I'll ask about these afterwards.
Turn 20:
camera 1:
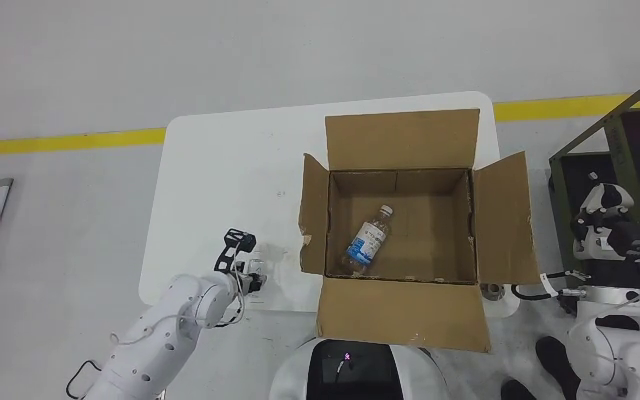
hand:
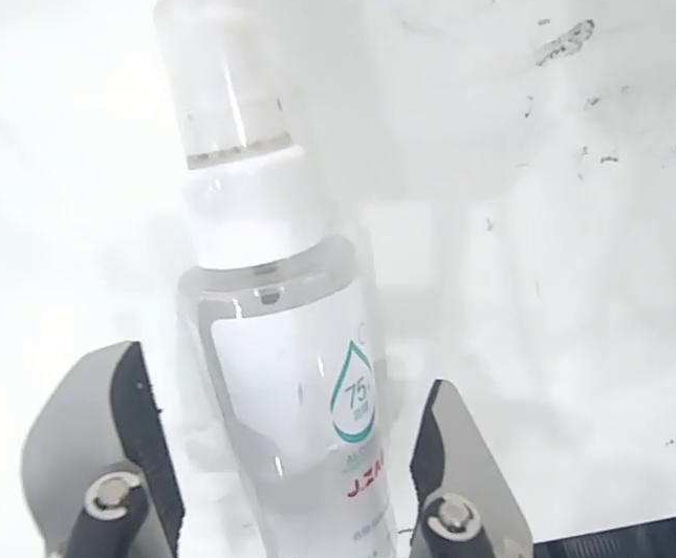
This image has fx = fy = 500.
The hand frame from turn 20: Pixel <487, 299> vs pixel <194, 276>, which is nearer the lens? pixel <194, 276>
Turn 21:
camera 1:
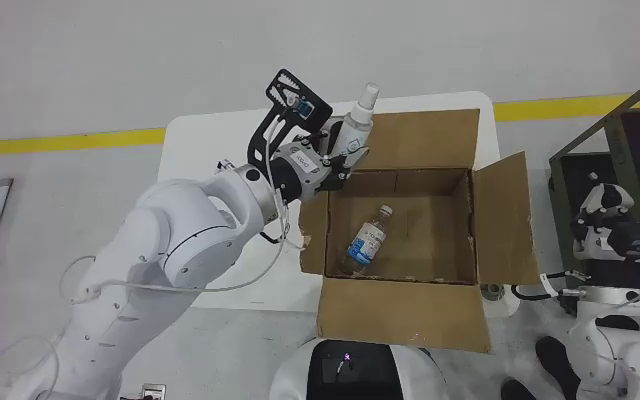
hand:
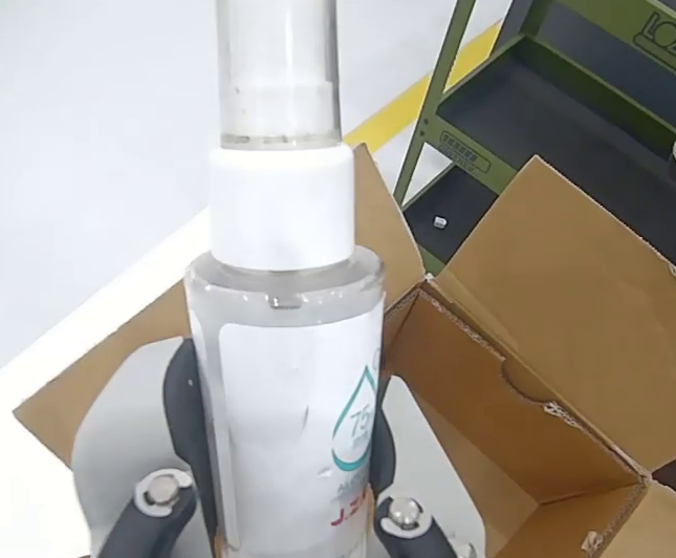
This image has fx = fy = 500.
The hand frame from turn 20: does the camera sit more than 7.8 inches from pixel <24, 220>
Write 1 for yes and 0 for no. 0
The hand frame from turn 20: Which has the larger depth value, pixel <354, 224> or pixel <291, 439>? pixel <354, 224>
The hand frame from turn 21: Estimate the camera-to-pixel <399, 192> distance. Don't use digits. forty-six inches
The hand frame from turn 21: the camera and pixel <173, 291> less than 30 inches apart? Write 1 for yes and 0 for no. 1
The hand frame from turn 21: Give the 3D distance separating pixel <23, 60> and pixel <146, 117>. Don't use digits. nineteen inches
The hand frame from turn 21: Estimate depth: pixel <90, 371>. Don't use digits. twelve inches
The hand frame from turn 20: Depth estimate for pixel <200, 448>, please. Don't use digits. six inches
